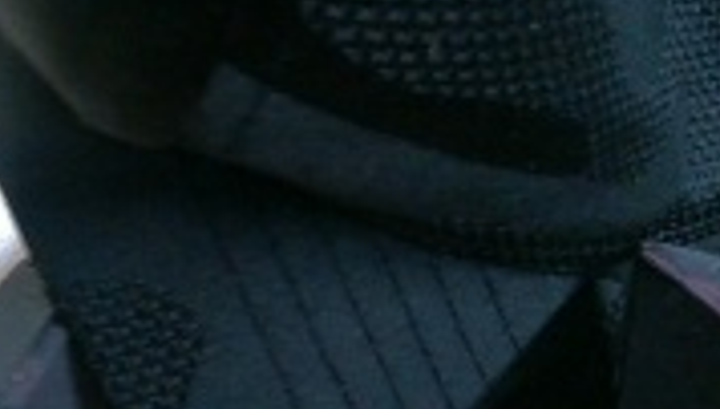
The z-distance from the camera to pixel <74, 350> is 0.087 metres.
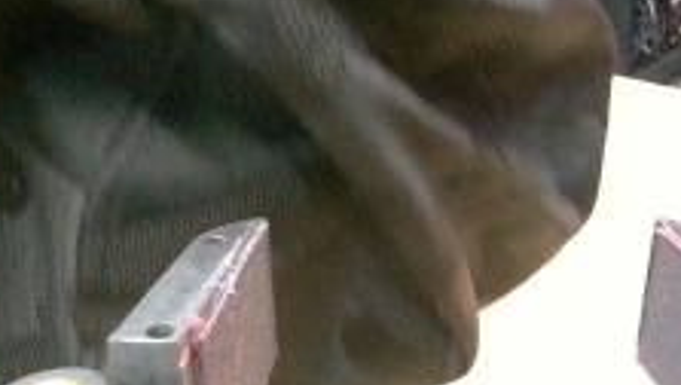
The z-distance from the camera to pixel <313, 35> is 0.154 metres.
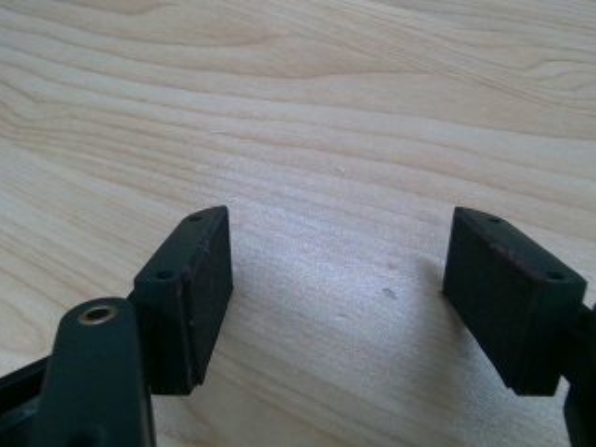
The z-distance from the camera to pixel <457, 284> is 0.092 metres.
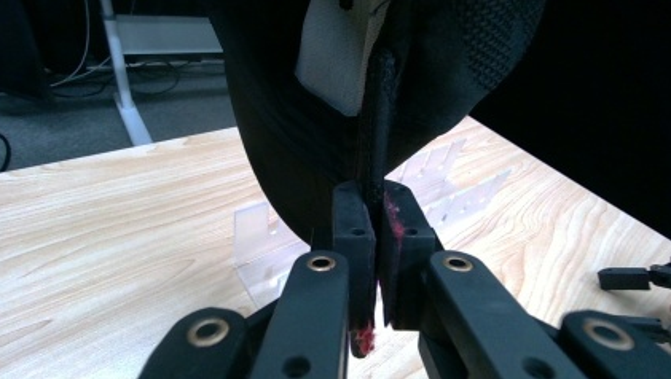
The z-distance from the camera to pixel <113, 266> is 0.275 metres.
